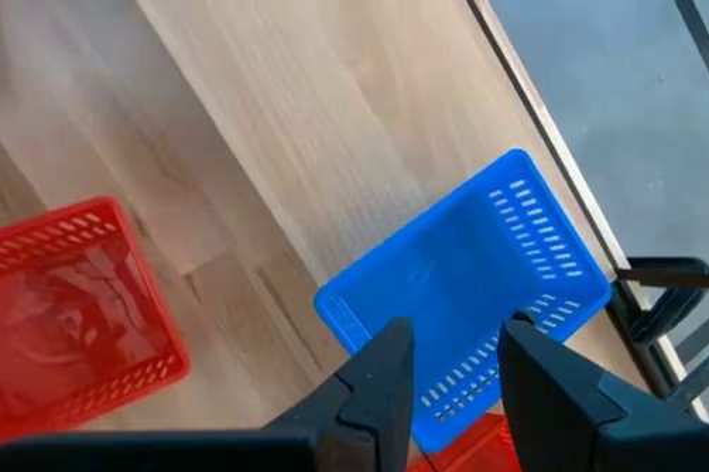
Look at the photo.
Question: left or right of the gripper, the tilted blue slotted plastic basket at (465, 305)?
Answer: right

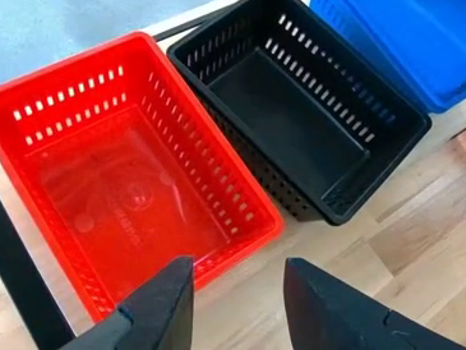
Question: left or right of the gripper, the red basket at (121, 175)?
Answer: left

